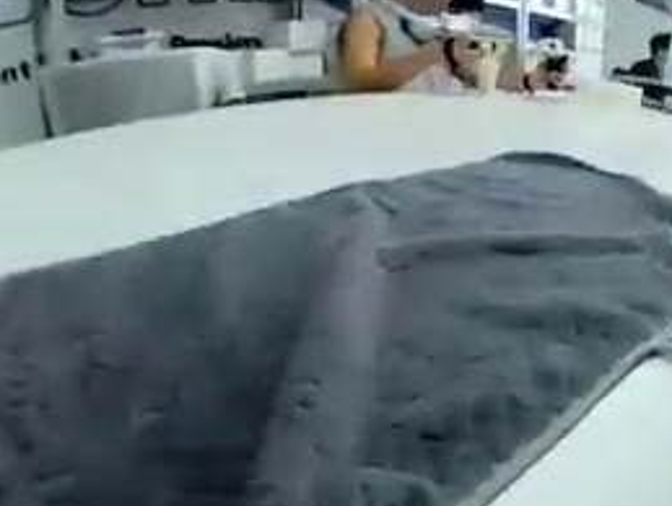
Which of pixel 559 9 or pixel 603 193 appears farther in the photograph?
pixel 559 9

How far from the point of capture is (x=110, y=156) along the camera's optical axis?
75.1cm

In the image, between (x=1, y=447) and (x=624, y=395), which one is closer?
(x=1, y=447)

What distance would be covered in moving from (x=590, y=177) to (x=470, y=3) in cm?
226.7

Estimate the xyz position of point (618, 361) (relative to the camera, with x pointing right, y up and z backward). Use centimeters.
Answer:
(14.7, -5.2, -25.0)

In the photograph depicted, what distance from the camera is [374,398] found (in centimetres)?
21.7

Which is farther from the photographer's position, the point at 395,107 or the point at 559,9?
the point at 559,9

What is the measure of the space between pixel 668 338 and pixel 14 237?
52.4cm

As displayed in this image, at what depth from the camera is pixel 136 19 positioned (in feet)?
8.34

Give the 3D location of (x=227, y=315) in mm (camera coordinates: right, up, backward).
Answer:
(-56, -31, -273)

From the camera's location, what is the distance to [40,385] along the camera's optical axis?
0.22 meters

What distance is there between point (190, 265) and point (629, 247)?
322 millimetres

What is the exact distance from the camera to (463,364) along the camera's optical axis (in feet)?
0.79

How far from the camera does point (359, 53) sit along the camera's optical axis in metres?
1.68

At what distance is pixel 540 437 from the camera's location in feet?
0.67

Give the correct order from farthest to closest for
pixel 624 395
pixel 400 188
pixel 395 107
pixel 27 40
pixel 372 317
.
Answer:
1. pixel 27 40
2. pixel 395 107
3. pixel 400 188
4. pixel 372 317
5. pixel 624 395

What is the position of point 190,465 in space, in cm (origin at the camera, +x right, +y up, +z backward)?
(-5.1, -7.5, -17.7)

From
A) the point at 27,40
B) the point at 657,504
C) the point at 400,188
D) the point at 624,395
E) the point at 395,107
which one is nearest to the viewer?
the point at 657,504

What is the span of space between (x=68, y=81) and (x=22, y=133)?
136.4 cm

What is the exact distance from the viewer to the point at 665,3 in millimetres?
1740

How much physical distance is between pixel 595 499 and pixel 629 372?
0.325 feet

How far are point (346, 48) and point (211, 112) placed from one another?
2.601ft

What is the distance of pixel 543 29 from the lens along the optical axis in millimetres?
4376
